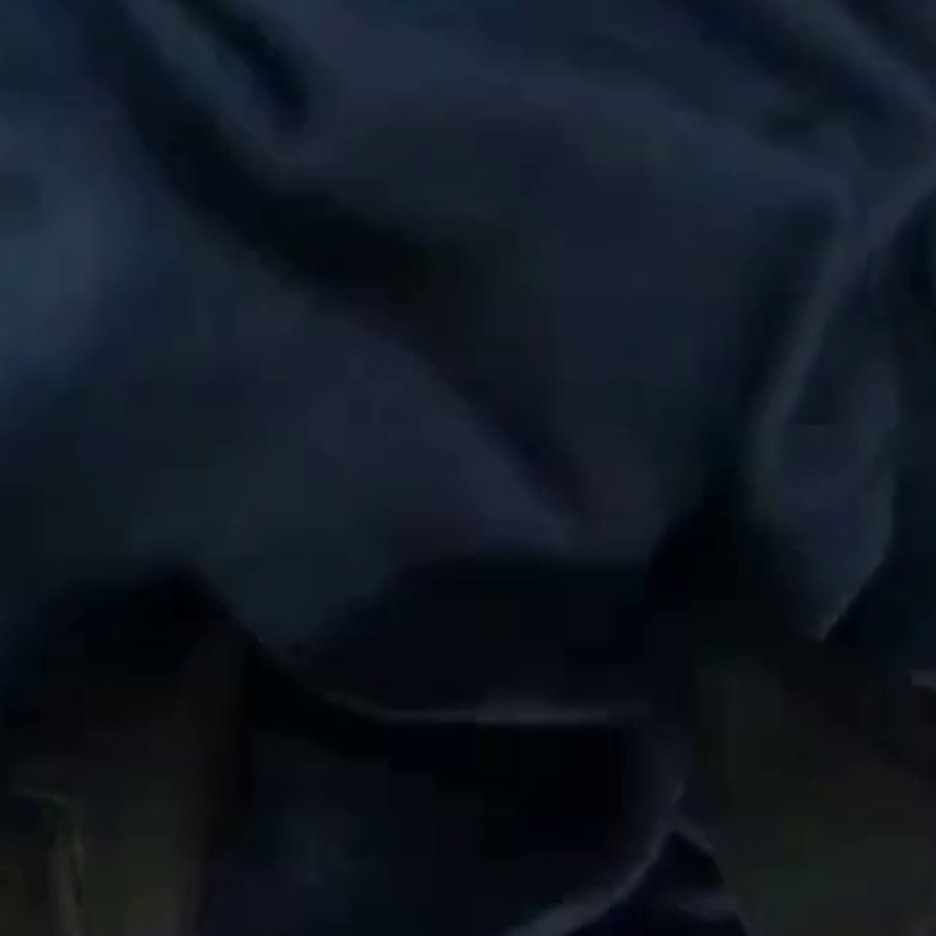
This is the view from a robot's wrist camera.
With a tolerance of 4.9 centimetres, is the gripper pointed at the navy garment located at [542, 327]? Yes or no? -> yes
